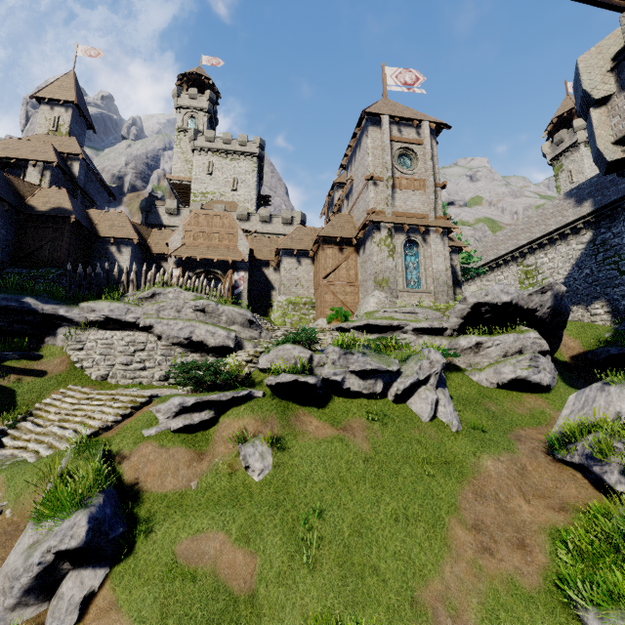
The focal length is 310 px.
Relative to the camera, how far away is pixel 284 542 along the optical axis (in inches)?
294

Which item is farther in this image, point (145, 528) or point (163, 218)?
point (163, 218)

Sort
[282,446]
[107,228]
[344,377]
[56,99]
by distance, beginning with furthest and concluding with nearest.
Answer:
[56,99], [107,228], [344,377], [282,446]

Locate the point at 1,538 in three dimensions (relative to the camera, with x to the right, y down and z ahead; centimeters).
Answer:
(-692, 503, 695)

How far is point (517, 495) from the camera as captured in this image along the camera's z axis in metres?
9.18

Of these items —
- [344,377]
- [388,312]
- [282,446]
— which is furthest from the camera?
[388,312]

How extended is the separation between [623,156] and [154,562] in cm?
1687

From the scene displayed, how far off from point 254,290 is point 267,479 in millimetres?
21764

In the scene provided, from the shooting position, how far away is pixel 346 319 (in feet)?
72.2

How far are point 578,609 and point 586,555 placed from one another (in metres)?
1.15

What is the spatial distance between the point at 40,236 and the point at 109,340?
12.0 meters

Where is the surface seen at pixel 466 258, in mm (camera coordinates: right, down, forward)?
(13850, -4881, 28141)

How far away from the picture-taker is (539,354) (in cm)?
1647

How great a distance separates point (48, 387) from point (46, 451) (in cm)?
570

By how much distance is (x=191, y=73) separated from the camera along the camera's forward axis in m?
53.7

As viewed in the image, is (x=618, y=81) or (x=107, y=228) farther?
(x=107, y=228)

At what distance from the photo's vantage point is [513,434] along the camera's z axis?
1195cm

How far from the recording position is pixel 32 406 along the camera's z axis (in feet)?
41.7

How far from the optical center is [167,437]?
383 inches

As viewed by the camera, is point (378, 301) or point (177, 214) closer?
point (378, 301)

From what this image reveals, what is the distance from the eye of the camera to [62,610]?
234 inches

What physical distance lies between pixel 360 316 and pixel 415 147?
47.9ft

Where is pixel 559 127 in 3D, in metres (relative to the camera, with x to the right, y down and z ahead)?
(42.29, -31.74, 53.59)
